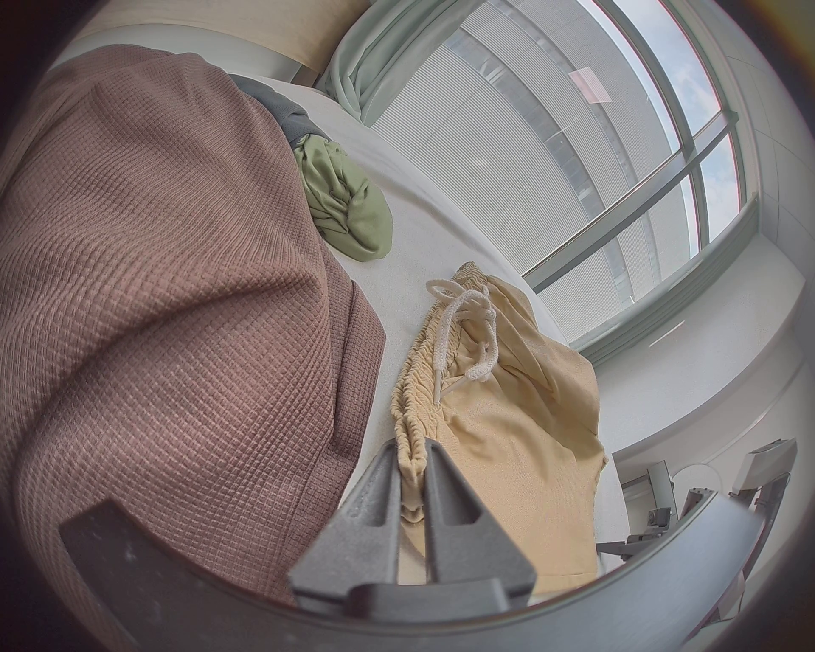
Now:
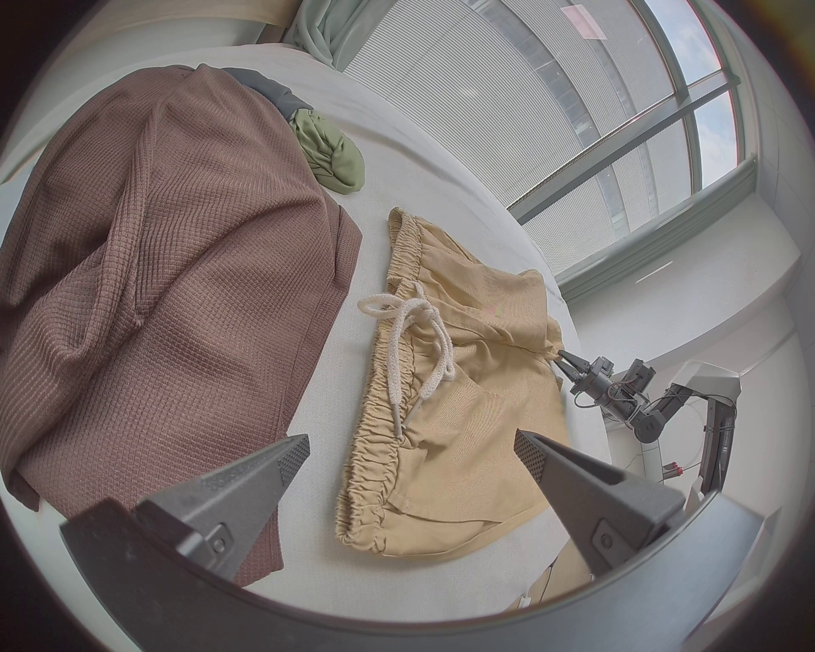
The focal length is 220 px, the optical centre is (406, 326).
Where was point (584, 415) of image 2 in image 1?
[612, 507]
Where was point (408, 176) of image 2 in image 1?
[438, 243]
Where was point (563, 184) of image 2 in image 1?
[579, 252]
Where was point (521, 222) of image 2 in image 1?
[536, 291]
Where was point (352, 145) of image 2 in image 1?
[378, 193]
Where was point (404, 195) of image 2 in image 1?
[436, 267]
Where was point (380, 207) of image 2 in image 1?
[410, 283]
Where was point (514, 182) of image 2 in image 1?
[530, 250]
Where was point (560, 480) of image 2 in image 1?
on the gripper
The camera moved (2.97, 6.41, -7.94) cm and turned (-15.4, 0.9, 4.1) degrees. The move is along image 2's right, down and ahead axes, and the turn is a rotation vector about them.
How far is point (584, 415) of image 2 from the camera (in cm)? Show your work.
In image 1: (612, 507)
Lens distortion: too large to triangulate
Depth by eye ≈ 54.3 cm
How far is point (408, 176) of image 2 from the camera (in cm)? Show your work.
In image 1: (438, 243)
Lens distortion: too large to triangulate
Depth by eye ≈ 36.6 cm
